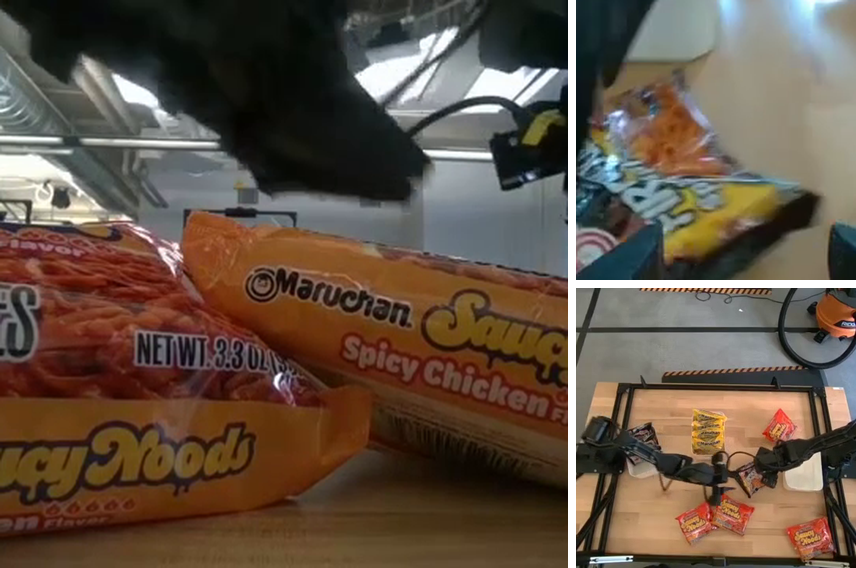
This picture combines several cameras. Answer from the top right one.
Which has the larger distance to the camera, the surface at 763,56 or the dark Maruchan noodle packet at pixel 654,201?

The surface at 763,56 sits farther back.

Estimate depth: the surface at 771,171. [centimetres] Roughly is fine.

Somewhere near 26 cm.

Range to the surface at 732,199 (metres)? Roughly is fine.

Looks like 0.19 m.

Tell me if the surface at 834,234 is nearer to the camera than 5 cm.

No.

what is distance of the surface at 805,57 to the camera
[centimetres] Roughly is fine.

33 cm from the camera.

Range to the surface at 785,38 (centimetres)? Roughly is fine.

Looks like 34 cm.

